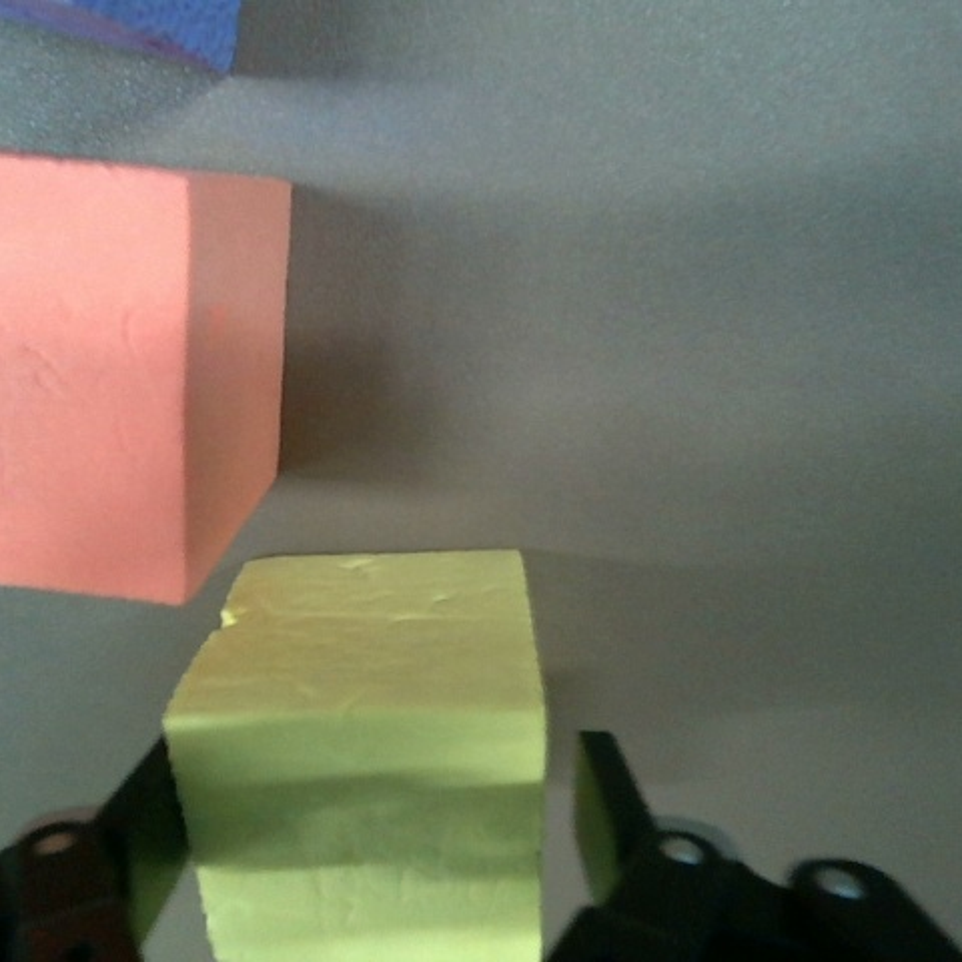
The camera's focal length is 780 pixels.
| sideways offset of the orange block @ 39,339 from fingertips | 0.042 metres to the left |
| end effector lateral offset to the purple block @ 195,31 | 0.028 metres to the left |
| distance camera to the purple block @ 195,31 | 0.121 metres |
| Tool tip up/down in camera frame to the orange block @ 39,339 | Up |
